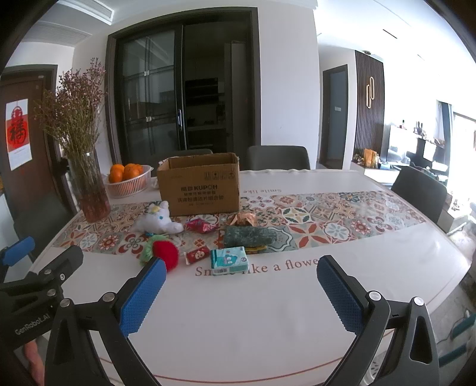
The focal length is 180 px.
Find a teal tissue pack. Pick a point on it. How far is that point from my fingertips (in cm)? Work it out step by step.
Where the fingertips would meet: at (242, 254), depth ≈ 12.9 cm
Teal tissue pack: at (227, 260), depth ≈ 34.5 cm
Forward = object depth - fingertip depth = 34.5 - 12.9 = 21.6 cm
Right of the fingertips ≈ -2.8 cm
Down from the fingertips ≈ 7.3 cm
Straight-line distance = √(forward² + right² + down²) = √(21.6² + (-2.8)² + 7.3²) = 23.0 cm
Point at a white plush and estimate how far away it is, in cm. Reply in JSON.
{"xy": [157, 221], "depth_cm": 43.2}
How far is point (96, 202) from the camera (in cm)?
50.4
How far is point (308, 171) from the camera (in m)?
0.904
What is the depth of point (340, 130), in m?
2.836
